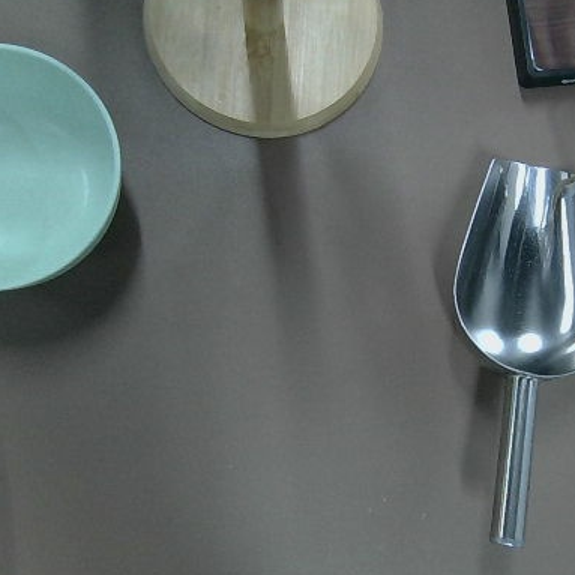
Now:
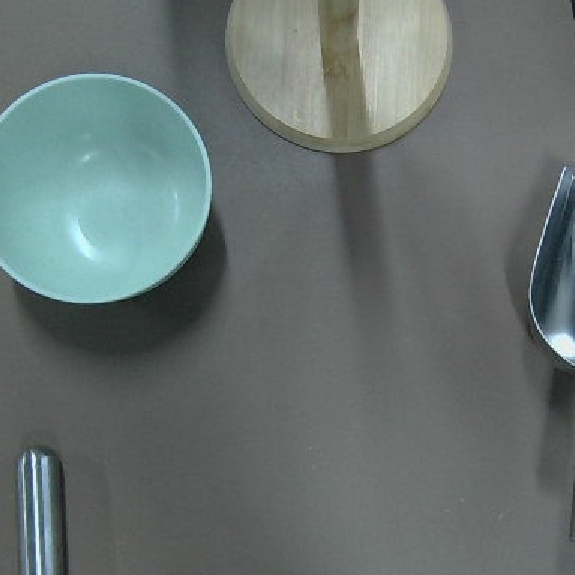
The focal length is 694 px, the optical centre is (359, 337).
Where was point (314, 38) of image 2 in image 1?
[237, 16]
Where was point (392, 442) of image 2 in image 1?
[313, 440]
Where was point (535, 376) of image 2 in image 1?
[460, 373]
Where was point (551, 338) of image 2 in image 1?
[476, 335]
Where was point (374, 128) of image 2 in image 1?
[300, 113]
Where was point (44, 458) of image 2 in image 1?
out of view
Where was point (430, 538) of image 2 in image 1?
[351, 538]
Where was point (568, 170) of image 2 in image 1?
[496, 163]
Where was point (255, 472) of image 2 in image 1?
[169, 471]
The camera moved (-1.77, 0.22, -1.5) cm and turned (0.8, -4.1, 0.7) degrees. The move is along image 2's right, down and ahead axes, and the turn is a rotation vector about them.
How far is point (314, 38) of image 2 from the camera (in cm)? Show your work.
In image 1: (237, 16)
Lens distortion: small
Corrected for the turn = (237, 16) rotated by (-0.8, 4.1, -0.7) degrees = (284, 32)
Shift in x = 284 - 314 = -30 px
Pixels from centre = 284 - 359 = -75 px
Depth = (focal length · move right - pixels from centre · move ahead) / shift = (694 · (-1.77) - (-75) · (-1.5)) / (-30) = (-1228.38 - 112.5) / (-30) = -1340.88 / (-30) = 44.7 cm
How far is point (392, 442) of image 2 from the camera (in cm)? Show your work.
In image 1: (313, 440)
Lens distortion: small
Corrected for the turn = (313, 440) rotated by (-0.8, 4.1, -0.7) degrees = (364, 450)
Shift in x = 364 - 392 = -28 px
Pixels from centre = 364 - 359 = 5 px
Depth = (focal length · move right - pixels from centre · move ahead) / shift = (694 · (-1.77) - 5 · (-1.5)) / (-28) = (-1228.38 - (-7.5)) / (-28) = -1220.88 / (-28) = 43.6 cm
